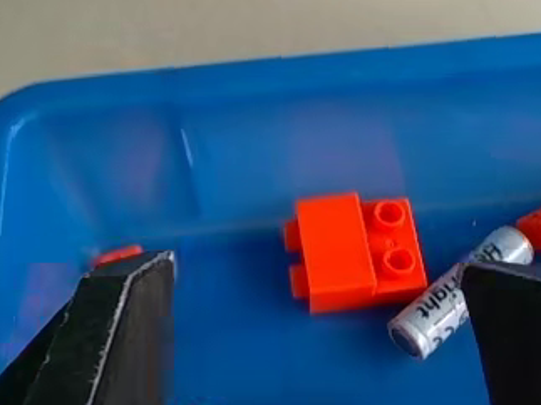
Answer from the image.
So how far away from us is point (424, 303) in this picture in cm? 17.5 cm
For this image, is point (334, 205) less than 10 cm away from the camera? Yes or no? no
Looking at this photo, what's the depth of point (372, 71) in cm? 16.2 cm
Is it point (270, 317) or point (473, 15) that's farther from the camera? point (473, 15)
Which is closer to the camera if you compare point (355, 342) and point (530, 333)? point (530, 333)
